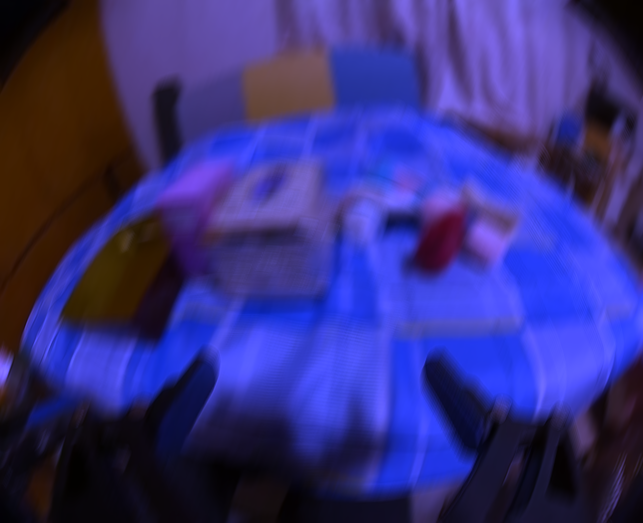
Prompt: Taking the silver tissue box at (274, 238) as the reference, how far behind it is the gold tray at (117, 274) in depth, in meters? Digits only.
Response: 0.184

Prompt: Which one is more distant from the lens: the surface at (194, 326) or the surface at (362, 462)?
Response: surface at (194, 326)

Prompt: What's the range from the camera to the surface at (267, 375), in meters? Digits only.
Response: 0.212

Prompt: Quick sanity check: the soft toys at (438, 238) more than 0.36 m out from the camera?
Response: No

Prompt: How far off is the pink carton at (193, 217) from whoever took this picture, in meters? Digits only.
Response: 0.225

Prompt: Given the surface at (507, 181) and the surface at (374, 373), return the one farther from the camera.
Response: surface at (507, 181)

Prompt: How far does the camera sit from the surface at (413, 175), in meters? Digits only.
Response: 0.448

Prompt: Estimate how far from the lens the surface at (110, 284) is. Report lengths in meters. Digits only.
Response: 0.366

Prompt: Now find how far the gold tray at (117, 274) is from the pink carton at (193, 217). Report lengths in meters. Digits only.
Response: 0.337

